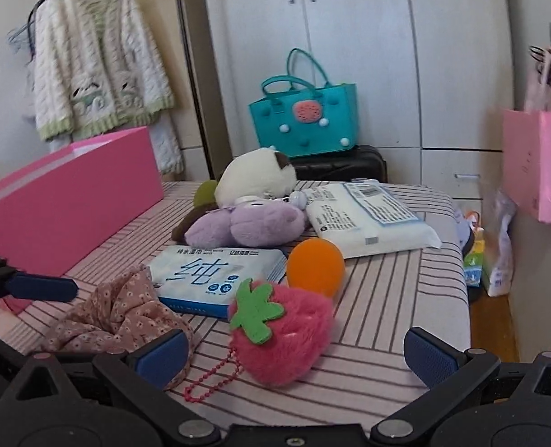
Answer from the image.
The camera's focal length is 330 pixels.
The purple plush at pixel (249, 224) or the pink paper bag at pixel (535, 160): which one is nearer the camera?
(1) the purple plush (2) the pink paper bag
1
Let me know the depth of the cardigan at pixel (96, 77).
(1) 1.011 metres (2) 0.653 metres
1
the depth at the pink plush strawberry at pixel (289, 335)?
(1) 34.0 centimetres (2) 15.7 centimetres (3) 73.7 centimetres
2
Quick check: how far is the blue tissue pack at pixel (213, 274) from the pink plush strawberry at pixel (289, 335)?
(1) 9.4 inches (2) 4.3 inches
2
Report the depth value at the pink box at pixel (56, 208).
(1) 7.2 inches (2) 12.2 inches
2
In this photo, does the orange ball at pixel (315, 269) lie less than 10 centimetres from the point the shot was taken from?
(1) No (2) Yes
1
